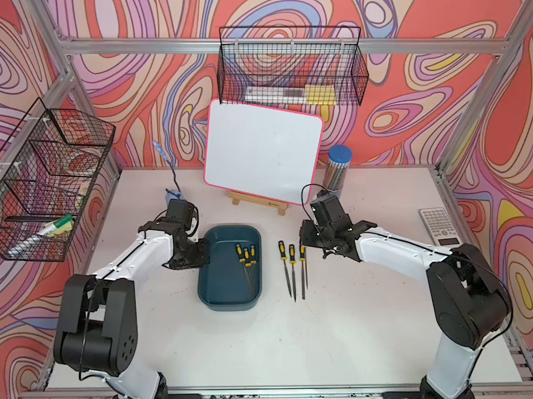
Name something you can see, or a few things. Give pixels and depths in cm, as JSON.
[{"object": "file tool one", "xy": [284, 257], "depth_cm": 99.0}, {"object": "teal plastic storage box", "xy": [225, 283], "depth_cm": 92.2}, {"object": "file tool five", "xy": [252, 248], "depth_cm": 100.1}, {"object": "file tool two", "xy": [292, 251], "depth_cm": 99.8}, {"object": "file tool six", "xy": [242, 259], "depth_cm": 98.2}, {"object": "wooden easel stand", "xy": [236, 197], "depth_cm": 110.9}]
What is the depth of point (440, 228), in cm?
104.7
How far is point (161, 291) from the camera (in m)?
0.934
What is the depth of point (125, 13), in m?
0.866
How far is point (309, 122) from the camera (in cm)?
96.3
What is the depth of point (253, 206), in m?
1.071
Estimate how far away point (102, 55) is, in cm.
94.3
